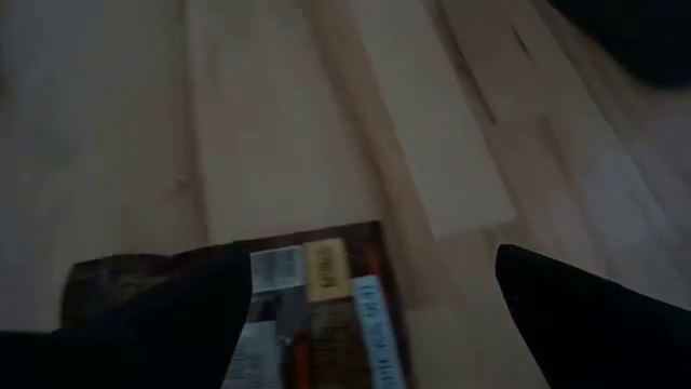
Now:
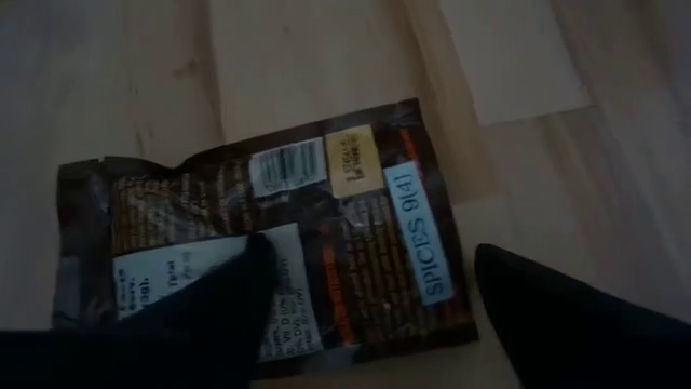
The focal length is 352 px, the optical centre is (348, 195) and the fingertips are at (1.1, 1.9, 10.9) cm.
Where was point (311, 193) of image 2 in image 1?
[290, 295]
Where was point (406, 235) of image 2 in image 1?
[367, 336]
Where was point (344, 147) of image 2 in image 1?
[319, 257]
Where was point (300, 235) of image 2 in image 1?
[277, 332]
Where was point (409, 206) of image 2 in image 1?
[371, 313]
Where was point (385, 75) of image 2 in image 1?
[352, 192]
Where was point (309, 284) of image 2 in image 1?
[282, 379]
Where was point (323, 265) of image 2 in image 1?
[295, 360]
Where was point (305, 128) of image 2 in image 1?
[284, 237]
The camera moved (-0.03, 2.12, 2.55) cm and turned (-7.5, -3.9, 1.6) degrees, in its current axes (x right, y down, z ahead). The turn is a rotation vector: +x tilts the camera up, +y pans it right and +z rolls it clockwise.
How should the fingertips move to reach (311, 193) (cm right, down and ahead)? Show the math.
In image 1: (290, 295)
Lens distortion: small
Without the rotation = (290, 295) rotated by (7.5, 3.9, -1.6) degrees = (318, 247)
Parallax in y = 247 - 193 = 54 px
Pixels from centre = 247 - 195 = 52 px
Depth = (focal length * move down - pixels from centre * move ahead) / parallax = (352 * 2.12 - 52 * 2.55) / 54 = (746.24 - 132.6) / 54 = 613.64 / 54 = 11.4 cm
Right of the camera = (x - centre x) * depth / focal length = (311 - 348) * 11.4 / 352 = -1.2 cm
Down from the camera = (y - centre y) * depth / focal length = (193 - 195) * 11.4 / 352 = -0.1 cm
From the fingertips = (right, down, depth) - fingertips = (-1.2, -0.1, 11.4) - (1.1, 1.9, 10.9) = (-2.3, -2.0, 0.5) cm
Is that point where the fingertips would close? maybe
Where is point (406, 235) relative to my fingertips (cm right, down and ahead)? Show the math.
In image 1: (367, 336)
Lens distortion: small
Without the rotation = (367, 336) rotated by (7.5, 3.9, -1.6) degrees = (393, 285)
Parallax in y = 285 - 235 = 50 px
Pixels from centre = 285 - 195 = 90 px
Depth = (focal length * move down - pixels from centre * move ahead) / parallax = (352 * 2.12 - 90 * 2.55) / 50 = (746.24 - 229.5) / 50 = 516.74 / 50 = 10.3 cm
Right of the camera = (x - centre x) * depth / focal length = (406 - 348) * 10.3 / 352 = 1.7 cm
Down from the camera = (y - centre y) * depth / focal length = (235 - 195) * 10.3 / 352 = 1.2 cm
From the fingertips = (right, down, depth) - fingertips = (1.7, 1.2, 10.3) - (1.1, 1.9, 10.9) = (0.6, -0.7, -0.6) cm
Is that point where the fingertips would close? yes
